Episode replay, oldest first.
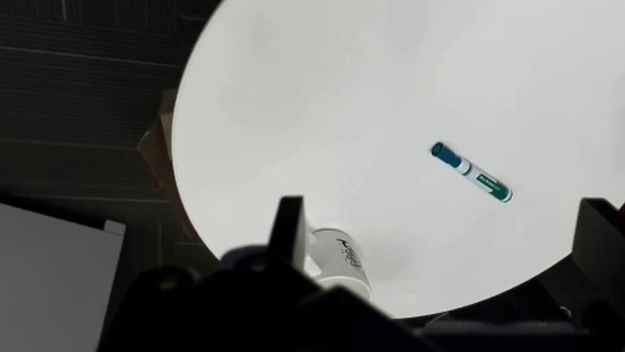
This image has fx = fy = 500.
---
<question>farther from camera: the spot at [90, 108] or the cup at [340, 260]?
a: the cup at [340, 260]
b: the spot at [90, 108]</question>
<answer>b</answer>
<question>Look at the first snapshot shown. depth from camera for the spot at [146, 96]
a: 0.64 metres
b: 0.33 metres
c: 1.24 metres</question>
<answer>c</answer>
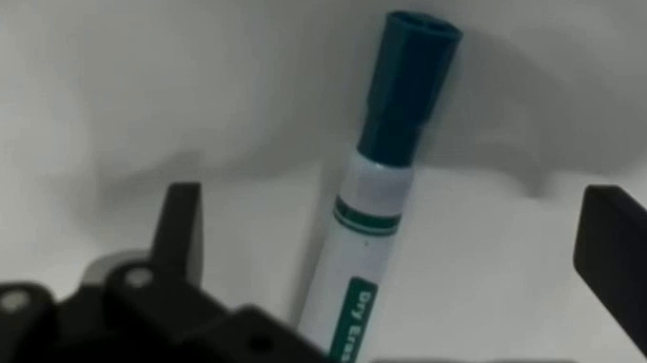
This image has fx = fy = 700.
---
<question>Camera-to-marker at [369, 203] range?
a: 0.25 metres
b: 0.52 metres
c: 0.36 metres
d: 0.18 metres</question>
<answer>d</answer>
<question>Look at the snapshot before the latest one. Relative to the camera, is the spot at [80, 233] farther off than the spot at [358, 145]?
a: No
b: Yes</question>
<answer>b</answer>
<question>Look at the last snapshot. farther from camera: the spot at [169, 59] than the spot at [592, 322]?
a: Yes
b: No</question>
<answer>b</answer>
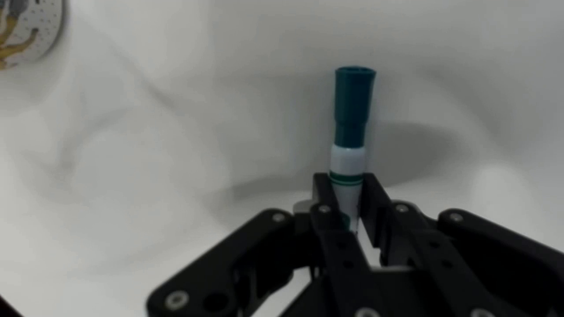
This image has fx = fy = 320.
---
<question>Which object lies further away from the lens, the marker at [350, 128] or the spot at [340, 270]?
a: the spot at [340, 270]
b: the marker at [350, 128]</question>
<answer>b</answer>
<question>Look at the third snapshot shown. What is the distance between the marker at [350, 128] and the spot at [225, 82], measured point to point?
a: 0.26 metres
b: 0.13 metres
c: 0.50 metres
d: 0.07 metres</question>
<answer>d</answer>
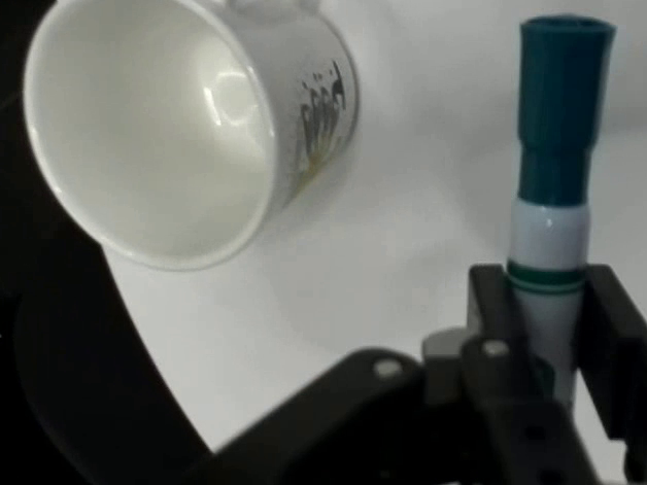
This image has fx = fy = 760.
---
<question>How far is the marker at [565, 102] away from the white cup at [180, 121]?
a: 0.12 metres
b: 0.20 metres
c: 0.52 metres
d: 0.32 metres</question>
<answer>b</answer>
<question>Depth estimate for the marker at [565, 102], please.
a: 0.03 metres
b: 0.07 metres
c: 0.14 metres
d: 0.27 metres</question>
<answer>c</answer>
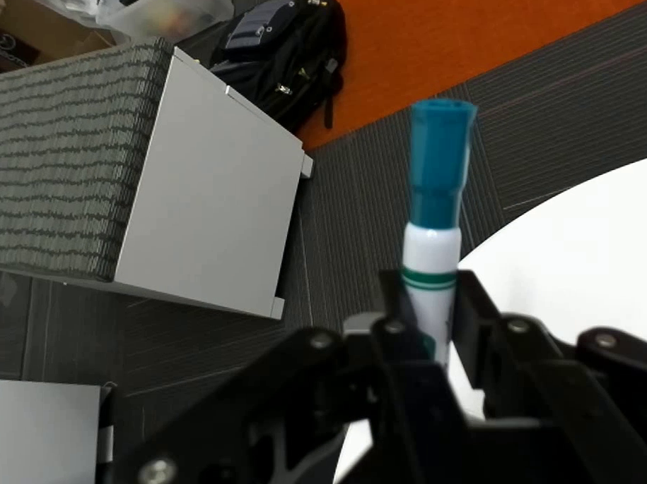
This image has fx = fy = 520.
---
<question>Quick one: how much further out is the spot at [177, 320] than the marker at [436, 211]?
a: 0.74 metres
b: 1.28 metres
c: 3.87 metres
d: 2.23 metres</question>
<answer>b</answer>
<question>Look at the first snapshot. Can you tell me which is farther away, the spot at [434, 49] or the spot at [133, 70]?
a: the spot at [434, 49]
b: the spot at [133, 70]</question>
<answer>b</answer>
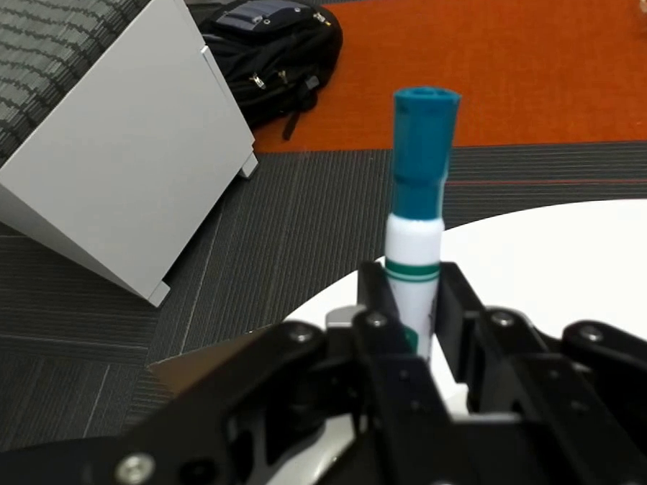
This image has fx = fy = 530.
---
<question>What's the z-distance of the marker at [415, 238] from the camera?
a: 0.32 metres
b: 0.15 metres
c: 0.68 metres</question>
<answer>b</answer>
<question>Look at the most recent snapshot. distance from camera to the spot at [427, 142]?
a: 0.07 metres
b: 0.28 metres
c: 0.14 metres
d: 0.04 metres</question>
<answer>c</answer>
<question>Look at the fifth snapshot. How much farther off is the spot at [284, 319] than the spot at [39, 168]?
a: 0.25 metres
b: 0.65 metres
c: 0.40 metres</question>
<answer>a</answer>
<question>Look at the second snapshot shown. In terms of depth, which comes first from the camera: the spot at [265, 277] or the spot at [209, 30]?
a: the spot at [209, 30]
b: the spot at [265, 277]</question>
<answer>a</answer>
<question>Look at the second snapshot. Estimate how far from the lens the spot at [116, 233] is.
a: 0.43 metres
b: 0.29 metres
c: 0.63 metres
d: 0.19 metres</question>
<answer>d</answer>
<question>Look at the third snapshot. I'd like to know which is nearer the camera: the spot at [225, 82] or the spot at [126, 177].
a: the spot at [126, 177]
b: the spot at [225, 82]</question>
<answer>b</answer>
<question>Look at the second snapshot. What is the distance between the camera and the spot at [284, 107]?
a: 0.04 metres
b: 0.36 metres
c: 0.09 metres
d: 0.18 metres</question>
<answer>d</answer>
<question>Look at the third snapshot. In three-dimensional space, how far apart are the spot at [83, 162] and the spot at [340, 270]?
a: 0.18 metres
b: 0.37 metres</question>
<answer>a</answer>
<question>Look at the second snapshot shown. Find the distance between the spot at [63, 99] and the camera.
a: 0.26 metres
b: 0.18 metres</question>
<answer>b</answer>
